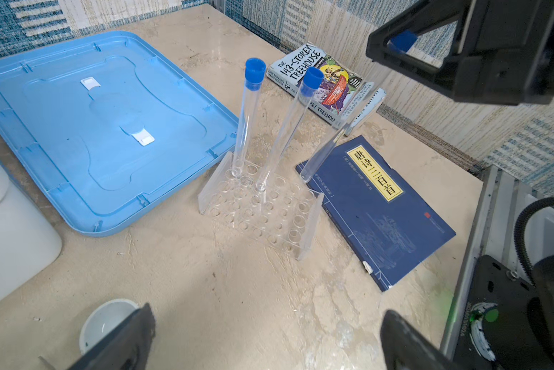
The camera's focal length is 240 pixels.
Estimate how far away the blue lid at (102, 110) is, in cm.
34.7
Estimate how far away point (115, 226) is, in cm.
24.9
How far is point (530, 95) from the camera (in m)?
0.116
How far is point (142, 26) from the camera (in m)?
0.500
